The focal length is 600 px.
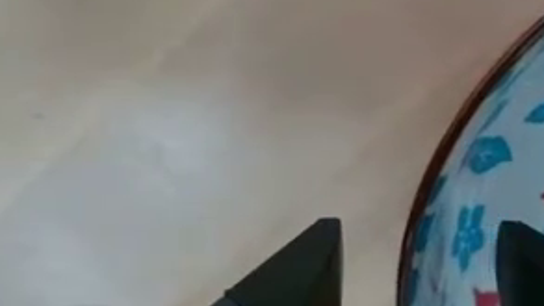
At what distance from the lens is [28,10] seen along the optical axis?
0.468 feet

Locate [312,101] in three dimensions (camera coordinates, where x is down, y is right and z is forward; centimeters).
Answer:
(-1.3, 1.0, 14.7)

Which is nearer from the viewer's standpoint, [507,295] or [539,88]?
[507,295]

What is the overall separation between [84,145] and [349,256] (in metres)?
0.072

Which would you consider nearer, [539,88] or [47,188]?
[539,88]

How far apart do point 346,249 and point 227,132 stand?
0.146 ft

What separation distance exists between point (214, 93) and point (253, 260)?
0.046 metres

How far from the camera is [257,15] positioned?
14.1 centimetres

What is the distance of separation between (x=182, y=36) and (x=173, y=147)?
27 mm

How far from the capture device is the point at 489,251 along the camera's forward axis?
0.429ft

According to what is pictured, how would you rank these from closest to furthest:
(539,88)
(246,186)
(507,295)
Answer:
(507,295) → (539,88) → (246,186)

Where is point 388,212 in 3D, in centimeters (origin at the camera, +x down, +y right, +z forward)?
(1.6, 3.1, 15.7)

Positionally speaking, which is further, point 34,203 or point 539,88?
point 34,203

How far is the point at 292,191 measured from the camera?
156 millimetres

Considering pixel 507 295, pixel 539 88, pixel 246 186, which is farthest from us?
pixel 246 186

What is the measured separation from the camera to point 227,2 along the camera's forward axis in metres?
0.140

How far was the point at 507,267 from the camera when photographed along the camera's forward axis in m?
0.094

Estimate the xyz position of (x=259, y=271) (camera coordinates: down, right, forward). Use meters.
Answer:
(0.016, -0.001, 0.083)

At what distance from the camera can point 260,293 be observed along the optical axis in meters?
0.076

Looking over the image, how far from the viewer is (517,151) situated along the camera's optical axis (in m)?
0.128

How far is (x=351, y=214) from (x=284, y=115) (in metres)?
0.032

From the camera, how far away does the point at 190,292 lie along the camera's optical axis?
0.167 meters

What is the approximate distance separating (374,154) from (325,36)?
0.107ft
